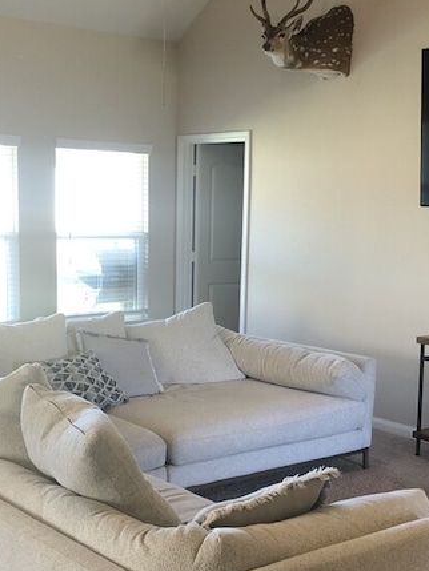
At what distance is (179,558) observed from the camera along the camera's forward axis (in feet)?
6.72

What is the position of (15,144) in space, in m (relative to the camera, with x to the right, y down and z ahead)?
(-1.46, -1.03, 6.70)

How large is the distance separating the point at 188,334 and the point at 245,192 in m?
1.98

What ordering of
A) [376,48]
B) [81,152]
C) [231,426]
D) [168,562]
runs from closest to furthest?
[168,562] < [231,426] < [376,48] < [81,152]

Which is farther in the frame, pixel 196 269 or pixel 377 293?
pixel 196 269

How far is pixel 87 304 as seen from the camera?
23.8 feet

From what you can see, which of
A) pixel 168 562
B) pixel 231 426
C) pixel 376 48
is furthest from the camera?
pixel 376 48

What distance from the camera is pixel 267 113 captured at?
683 cm

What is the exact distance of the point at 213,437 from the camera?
14.3ft

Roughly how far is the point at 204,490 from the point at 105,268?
3.09 meters

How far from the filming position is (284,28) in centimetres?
592

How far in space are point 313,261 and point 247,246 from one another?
0.73 metres

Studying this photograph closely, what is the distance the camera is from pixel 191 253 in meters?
7.74

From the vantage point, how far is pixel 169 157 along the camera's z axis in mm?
7710

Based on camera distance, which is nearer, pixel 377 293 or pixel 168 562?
pixel 168 562

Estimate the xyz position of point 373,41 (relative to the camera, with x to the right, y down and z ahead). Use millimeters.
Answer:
(1029, -1572, 5977)

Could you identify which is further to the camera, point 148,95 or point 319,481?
point 148,95

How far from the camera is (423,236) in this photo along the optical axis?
5.71m

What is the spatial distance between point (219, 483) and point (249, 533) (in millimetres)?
2476

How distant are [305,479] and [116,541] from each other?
53cm

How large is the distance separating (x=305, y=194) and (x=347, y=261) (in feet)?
2.03

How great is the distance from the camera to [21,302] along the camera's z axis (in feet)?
22.4

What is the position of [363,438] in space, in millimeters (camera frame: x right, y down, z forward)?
(839, 866, 5076)
